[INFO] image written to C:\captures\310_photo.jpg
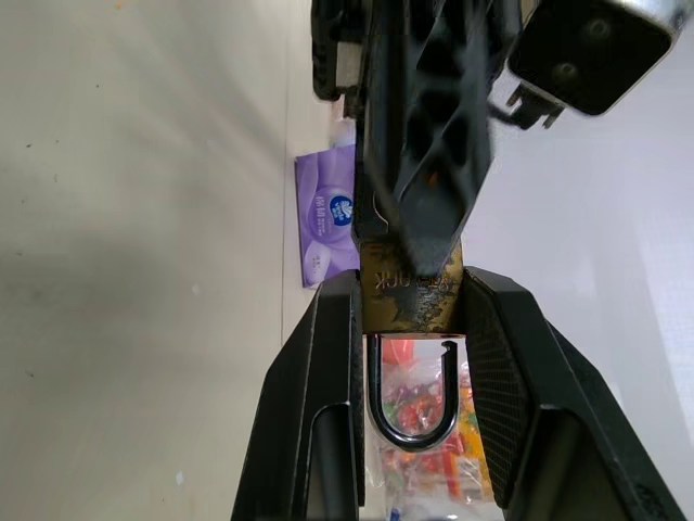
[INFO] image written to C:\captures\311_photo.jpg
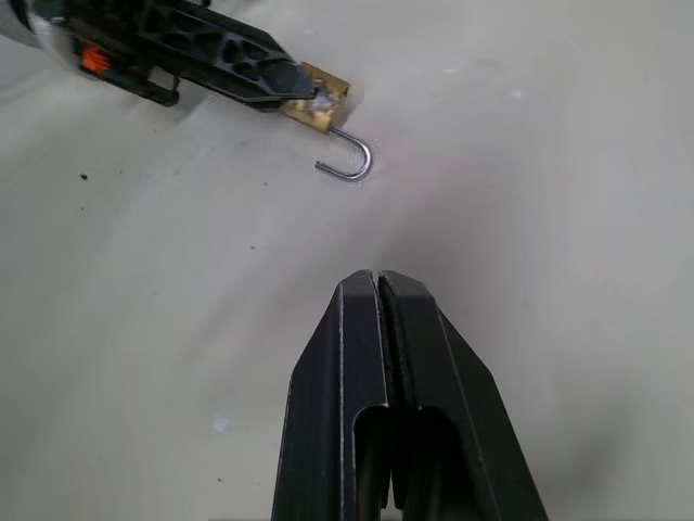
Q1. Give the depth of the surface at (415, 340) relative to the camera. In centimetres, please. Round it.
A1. Its depth is about 7 cm.

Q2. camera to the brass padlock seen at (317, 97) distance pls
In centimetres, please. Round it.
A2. Its depth is about 19 cm.

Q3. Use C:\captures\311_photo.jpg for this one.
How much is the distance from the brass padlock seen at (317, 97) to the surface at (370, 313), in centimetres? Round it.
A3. Roughly 15 cm.

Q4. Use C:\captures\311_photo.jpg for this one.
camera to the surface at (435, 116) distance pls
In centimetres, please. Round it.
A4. Maybe 19 cm.

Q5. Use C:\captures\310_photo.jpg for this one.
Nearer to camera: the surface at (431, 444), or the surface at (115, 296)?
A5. It's the surface at (431, 444).

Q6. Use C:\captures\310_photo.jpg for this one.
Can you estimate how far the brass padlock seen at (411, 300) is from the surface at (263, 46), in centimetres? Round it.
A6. Looks like 34 cm.

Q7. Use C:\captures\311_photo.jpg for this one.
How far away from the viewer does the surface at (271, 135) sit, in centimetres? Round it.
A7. 20 cm from the camera.

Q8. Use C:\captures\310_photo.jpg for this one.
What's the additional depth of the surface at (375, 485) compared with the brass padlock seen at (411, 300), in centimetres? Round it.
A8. It's 34 cm deeper.

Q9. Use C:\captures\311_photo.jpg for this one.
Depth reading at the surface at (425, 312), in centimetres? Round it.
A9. It's roughly 7 cm from the lens.

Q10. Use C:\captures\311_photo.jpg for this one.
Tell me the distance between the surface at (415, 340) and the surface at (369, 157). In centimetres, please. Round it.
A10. The distance is about 13 cm.

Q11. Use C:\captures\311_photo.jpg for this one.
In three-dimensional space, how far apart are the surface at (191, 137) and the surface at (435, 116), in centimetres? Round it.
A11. Somewhere around 12 cm.

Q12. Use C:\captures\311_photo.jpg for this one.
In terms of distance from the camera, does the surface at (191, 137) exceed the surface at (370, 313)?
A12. Yes.

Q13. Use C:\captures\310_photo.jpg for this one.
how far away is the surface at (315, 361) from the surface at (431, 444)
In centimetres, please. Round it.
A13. Estimated: 4 cm.

